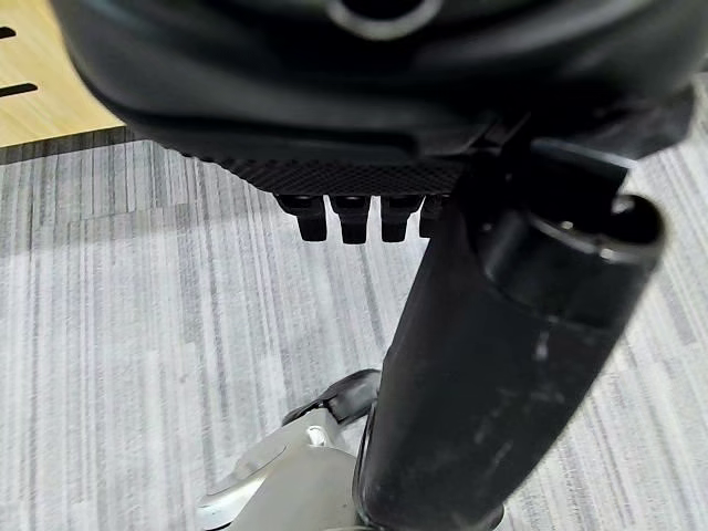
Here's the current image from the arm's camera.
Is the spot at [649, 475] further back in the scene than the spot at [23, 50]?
Yes
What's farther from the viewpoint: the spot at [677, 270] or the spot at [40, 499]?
spot at [677, 270]
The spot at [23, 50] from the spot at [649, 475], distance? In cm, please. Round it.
114
